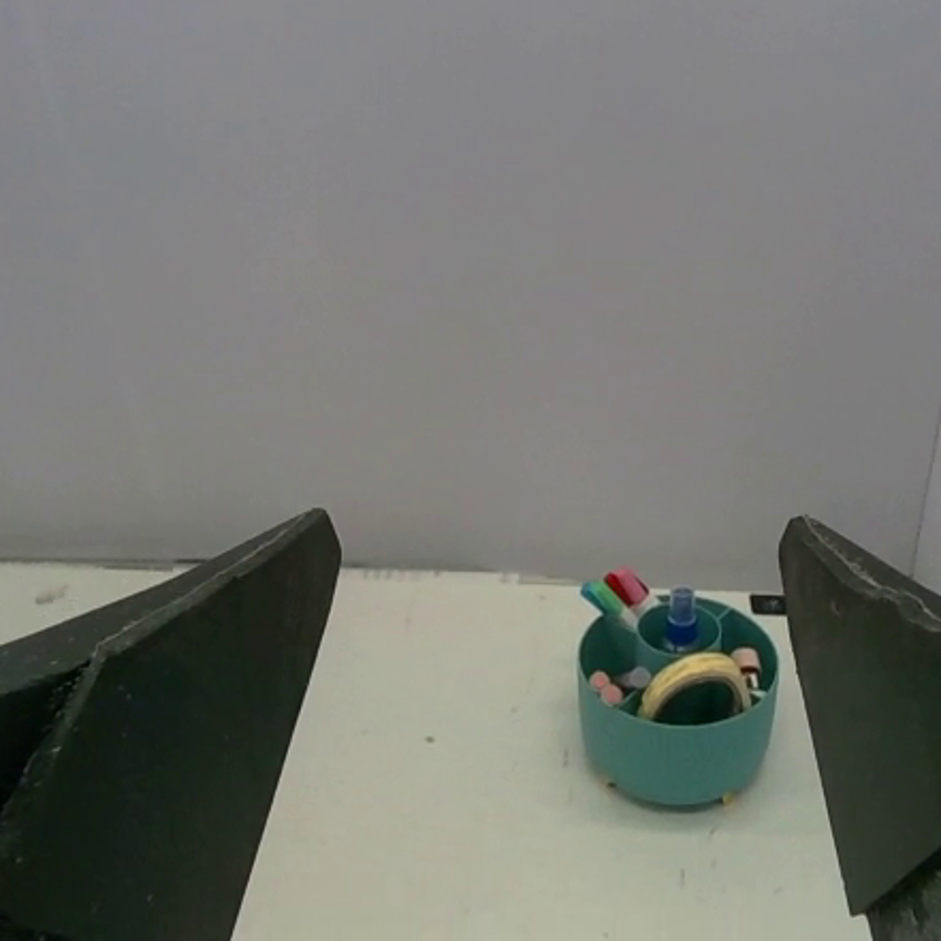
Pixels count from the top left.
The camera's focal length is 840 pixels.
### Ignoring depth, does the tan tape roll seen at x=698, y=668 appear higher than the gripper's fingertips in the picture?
nope

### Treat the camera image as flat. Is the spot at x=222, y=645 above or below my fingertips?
below

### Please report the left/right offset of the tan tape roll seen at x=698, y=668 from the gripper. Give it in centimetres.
right by 7.6 centimetres

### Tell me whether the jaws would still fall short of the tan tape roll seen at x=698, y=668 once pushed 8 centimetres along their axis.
yep

